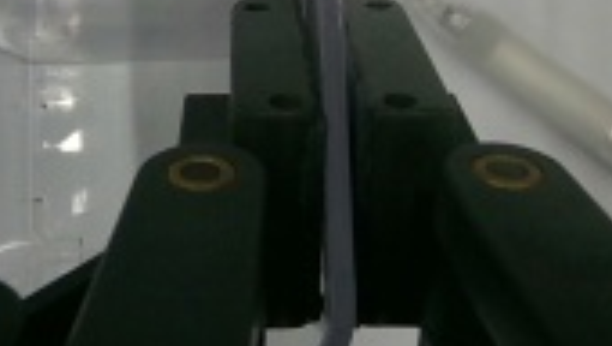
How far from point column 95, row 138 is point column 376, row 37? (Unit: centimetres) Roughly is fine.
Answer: approx 11cm
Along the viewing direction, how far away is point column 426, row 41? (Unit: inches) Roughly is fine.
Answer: Estimated at 7in.
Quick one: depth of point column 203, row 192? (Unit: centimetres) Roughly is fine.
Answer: I'd say 7cm.
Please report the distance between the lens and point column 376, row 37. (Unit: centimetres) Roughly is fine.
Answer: Its depth is about 10cm.
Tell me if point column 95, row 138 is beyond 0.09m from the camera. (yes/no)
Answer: Yes.
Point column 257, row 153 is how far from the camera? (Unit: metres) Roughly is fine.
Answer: I'd estimate 0.08m.
